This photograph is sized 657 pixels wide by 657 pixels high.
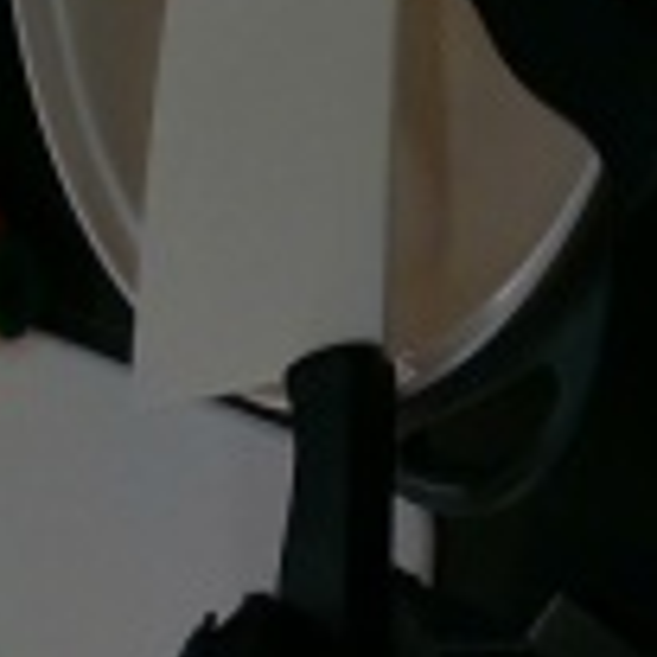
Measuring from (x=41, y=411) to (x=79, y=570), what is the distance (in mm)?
37

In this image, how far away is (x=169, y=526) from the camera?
0.262 metres

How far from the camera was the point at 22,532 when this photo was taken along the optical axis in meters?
0.299

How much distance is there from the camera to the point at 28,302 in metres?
0.266

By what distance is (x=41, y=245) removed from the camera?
27.2 centimetres

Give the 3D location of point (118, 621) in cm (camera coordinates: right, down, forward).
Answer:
(-6.1, 6.3, 28.1)

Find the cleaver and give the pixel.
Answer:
(283, 86)

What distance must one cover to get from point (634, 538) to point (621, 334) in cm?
2.9

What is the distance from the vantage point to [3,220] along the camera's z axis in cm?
27.4

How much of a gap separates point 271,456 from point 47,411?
80mm

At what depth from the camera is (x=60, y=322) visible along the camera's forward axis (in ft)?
0.897

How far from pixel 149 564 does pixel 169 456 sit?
0.027 meters

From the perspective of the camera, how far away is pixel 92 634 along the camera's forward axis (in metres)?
0.288

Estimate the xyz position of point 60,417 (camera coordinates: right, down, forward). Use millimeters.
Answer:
(-76, 19, 280)

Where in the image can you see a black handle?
(564,22)

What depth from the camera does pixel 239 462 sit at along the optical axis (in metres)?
0.244
